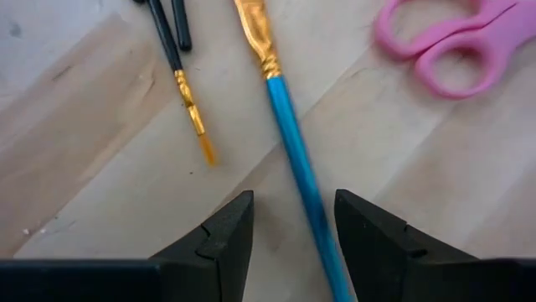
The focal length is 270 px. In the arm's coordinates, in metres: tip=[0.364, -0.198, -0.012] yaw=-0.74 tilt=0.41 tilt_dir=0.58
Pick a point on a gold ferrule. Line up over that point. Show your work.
Gold ferrule: at (252, 19)
Where the gripper would land: (295, 200)
Offset right in the image ≈ -0.018 m
Offset up in the image ≈ 0.072 m
Image right, in the arm's axes = (cos(yaw), sin(yaw)) = (cos(-0.74), sin(-0.74)) = (0.738, -0.674)
Image up, in the arm's axes = (-sin(yaw), cos(yaw)) = (0.674, 0.738)
Move = offset right × image right + offset up × image up = -0.018 × (0.738, -0.674) + 0.072 × (0.674, 0.738) = (0.035, 0.065) m
Target = tip + move = (0.364, -0.198) + (0.035, 0.065) = (0.399, -0.133) m
Distance to move = √(0.035² + 0.065²) = 0.074 m
Lined up before moving (within 0.02 m)? 0.074 ≥ 0.02, so no
